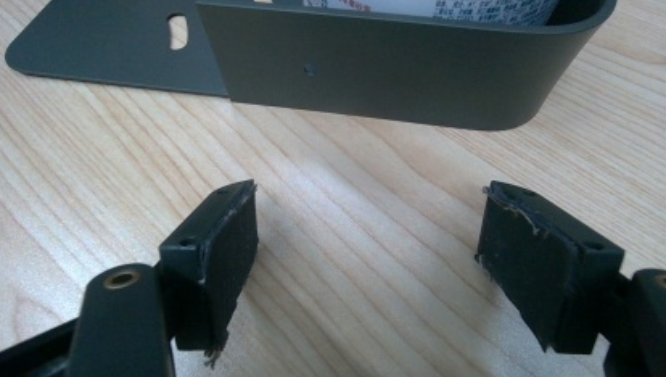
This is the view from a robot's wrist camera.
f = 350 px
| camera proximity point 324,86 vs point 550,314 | point 550,314 |
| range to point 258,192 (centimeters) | 11.6 |
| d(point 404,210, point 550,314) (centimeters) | 5.4 |
